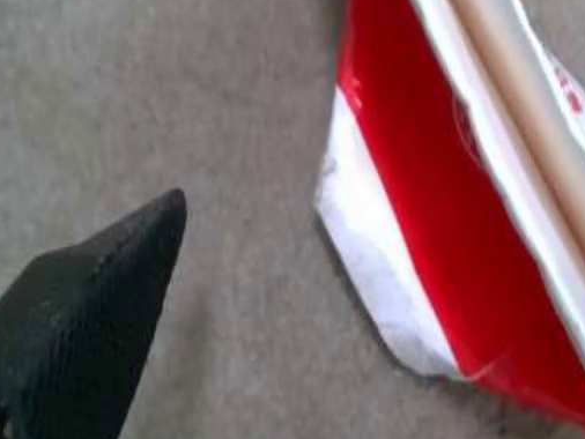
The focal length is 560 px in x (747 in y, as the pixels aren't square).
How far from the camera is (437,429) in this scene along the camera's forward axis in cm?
15.5

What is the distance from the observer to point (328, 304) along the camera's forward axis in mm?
160

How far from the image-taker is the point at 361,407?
155 millimetres

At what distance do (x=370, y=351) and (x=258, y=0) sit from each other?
86mm

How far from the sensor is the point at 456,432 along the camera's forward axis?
155 mm

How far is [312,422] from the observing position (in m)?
0.153

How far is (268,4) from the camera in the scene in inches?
6.89

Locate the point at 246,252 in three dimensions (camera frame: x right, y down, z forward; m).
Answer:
(-0.012, 0.007, 0.159)

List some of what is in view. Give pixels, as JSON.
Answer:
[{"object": "flattened cup", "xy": [505, 229]}]

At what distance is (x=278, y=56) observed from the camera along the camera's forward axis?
171 mm

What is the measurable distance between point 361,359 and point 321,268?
0.022 m

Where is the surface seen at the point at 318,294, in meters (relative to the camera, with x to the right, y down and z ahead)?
(0.008, 0.016, 0.160)

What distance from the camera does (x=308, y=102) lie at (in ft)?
0.556
